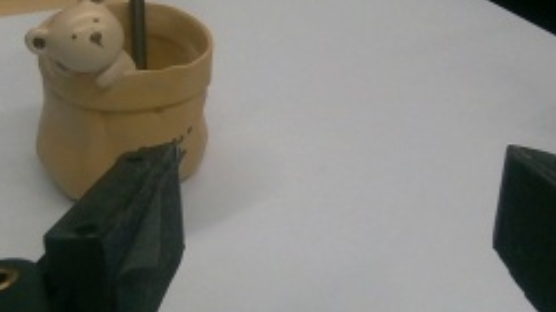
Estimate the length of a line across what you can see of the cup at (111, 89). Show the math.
Physical span ≈ 7.5 cm
Opposite edges: (42, 97), (209, 80)
Apparent span = √((209 - 42)² + (97 - 80)²) = 168 px
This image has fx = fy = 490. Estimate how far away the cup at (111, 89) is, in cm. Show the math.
Depth = focal length × physical span / apparent span = 490 × 7.5 / 168 = 21.9 cm
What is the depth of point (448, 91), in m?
0.41
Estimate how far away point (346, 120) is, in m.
0.35
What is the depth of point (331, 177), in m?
0.30
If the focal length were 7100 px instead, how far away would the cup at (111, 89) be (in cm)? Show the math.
Depth = focal length × physical span / apparent span = 7100 × 7.5 / 168 = 317.0 cm
